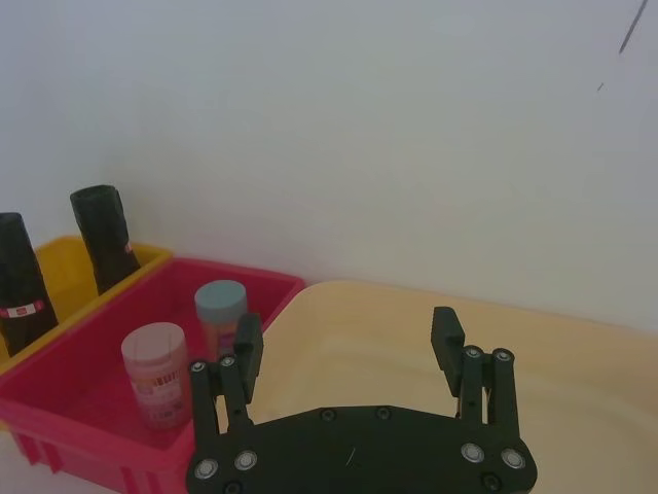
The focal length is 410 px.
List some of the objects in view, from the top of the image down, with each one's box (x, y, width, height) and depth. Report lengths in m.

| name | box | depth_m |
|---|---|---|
| black bottle | [71, 185, 69, 108] | 0.423 |
| black bottle | [0, 212, 58, 144] | 0.374 |
| yellow plastic bin | [0, 237, 172, 139] | 0.549 |
| red plastic bin | [0, 258, 304, 236] | 0.369 |
| beige plastic bin | [250, 282, 408, 212] | 0.371 |
| pink lidded jar | [121, 322, 70, 107] | 0.317 |

